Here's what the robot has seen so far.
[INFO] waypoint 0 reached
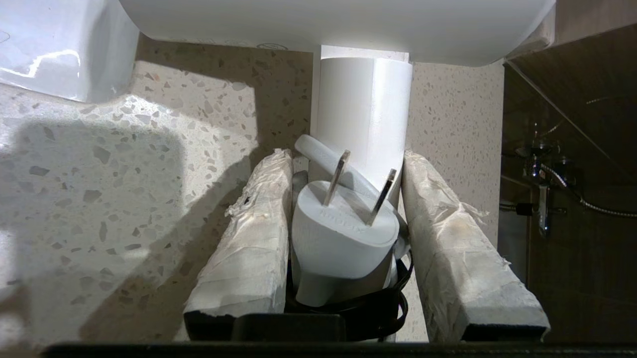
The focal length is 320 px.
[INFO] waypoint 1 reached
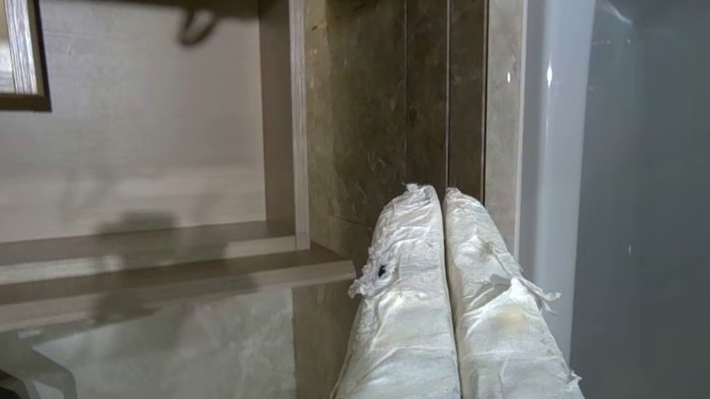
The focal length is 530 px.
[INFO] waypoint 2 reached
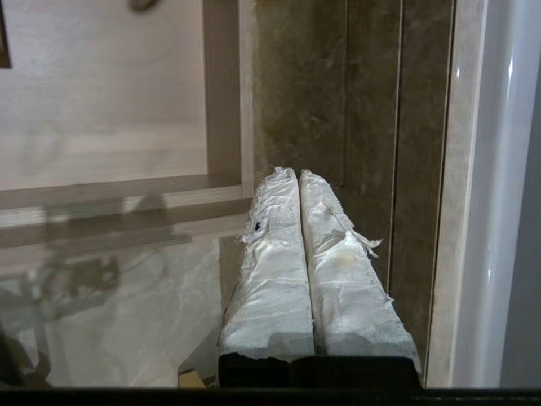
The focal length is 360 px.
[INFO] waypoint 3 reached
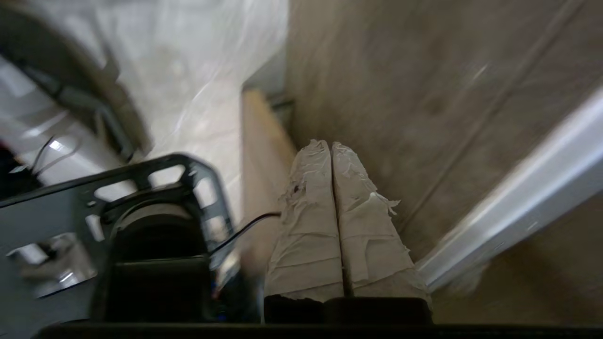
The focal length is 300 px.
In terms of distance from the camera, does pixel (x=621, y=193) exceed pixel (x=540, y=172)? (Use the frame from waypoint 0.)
yes
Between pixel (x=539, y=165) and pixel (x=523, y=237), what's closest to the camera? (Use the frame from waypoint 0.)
pixel (x=539, y=165)
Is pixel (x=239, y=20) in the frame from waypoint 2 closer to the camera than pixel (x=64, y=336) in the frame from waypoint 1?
yes
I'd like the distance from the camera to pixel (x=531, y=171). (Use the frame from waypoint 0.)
59.0 cm
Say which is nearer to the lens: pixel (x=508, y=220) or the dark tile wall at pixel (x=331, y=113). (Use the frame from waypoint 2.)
pixel (x=508, y=220)
